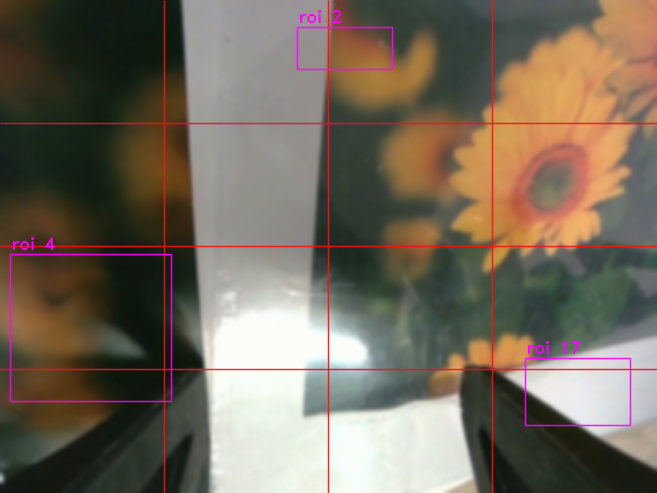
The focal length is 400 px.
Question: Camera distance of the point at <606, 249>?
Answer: 12.9 centimeters.

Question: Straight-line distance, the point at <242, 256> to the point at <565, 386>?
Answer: 13.7 centimeters.

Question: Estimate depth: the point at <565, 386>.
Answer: 15.2 centimeters.

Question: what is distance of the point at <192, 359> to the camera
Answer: 9.4 centimeters.

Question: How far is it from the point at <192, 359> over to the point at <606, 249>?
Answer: 13.0 centimeters.

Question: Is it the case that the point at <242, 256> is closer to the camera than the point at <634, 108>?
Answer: Yes.

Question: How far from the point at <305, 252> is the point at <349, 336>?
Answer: 2.9 centimeters.

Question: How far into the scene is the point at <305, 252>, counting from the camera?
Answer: 9.3 centimeters.

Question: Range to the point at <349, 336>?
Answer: 10.7 centimeters.

